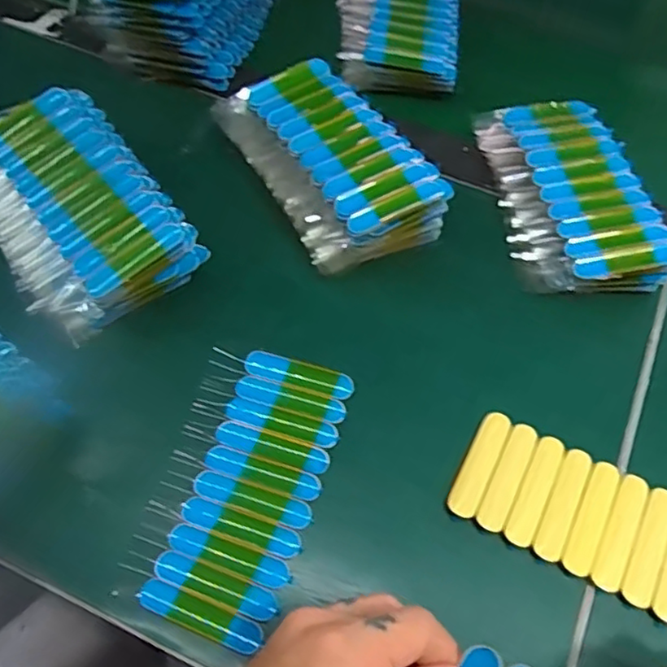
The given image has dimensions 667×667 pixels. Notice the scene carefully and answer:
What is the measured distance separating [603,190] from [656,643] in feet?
0.88

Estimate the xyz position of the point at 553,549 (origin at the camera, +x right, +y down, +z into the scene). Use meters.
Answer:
(0.110, 0.109, 0.307)

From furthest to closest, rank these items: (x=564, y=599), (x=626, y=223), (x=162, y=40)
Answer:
1. (x=162, y=40)
2. (x=626, y=223)
3. (x=564, y=599)

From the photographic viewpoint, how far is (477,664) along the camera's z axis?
23.6cm

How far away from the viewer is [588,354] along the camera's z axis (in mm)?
378

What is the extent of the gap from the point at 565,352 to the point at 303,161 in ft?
0.66

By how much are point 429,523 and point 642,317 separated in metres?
0.19

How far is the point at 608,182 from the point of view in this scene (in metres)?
0.42

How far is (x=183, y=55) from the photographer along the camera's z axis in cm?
46.6

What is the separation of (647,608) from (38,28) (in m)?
0.58

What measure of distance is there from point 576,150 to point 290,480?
29.0cm

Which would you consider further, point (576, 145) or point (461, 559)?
point (576, 145)

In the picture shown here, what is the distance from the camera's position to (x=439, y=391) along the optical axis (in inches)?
14.05

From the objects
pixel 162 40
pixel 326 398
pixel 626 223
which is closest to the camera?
pixel 326 398

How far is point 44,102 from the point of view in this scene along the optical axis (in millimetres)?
406

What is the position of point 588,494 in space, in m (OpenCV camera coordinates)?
(0.134, 0.085, 0.325)

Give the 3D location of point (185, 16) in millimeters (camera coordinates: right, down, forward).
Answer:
(-106, -223, 465)

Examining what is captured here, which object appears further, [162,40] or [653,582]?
[162,40]

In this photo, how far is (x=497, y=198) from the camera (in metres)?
0.43

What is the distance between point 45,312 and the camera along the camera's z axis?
36.0cm

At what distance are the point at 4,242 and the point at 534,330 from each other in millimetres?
322

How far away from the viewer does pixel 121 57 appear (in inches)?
19.23
